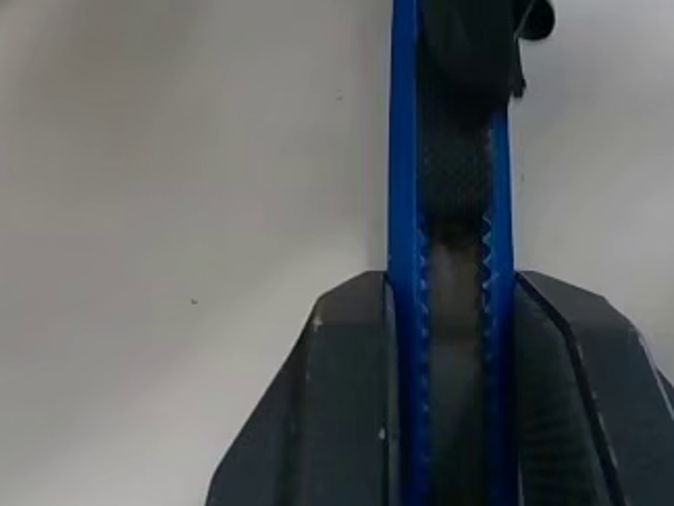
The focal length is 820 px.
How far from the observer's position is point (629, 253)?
0.379ft

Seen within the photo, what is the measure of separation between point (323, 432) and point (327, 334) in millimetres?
13

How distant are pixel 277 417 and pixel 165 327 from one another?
48 mm

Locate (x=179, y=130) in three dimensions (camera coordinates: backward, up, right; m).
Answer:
(-0.125, 0.018, -0.023)

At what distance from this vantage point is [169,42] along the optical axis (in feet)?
0.430

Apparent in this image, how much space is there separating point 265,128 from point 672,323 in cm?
6.5

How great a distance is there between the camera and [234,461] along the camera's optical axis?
2.70 inches

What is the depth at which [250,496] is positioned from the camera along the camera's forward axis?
65mm

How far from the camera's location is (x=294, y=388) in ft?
0.241

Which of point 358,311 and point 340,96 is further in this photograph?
point 340,96

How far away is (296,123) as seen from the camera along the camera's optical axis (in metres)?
0.123

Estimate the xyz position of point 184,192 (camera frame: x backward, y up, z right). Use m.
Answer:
(-0.121, 0.009, -0.022)

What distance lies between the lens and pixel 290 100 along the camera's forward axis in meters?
0.124

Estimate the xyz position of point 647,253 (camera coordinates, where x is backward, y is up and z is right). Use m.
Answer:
(-0.115, 0.000, 0.045)

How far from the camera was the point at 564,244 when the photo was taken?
0.116 m

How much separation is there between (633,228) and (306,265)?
0.047m

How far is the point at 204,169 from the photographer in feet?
0.400

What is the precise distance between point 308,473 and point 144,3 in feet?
0.313

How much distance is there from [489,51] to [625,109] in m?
0.043

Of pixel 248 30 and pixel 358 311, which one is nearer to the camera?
pixel 358 311

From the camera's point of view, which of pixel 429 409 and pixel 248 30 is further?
pixel 248 30
